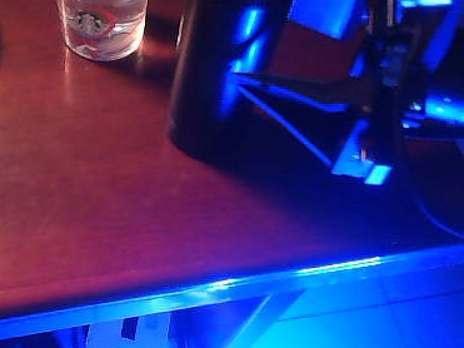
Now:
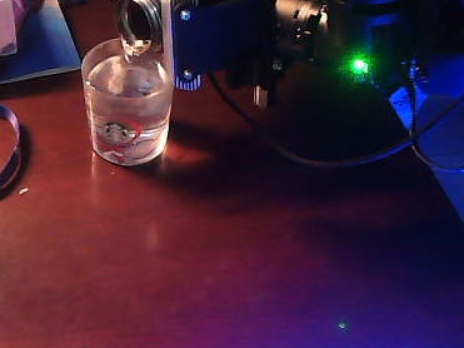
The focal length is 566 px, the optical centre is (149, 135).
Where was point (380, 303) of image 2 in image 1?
[355, 197]
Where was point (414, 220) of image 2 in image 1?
hidden
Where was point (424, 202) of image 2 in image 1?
hidden
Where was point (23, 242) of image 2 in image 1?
out of view
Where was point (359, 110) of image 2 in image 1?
hidden
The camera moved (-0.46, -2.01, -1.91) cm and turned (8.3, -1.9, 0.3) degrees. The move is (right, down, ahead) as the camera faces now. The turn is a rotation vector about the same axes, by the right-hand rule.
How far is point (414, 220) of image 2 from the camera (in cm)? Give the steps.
In image 1: hidden, so can't triangulate
Depth by eye ≈ 49.4 cm
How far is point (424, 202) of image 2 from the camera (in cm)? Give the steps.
In image 1: hidden, so can't triangulate
Depth by eye ≈ 50.7 cm
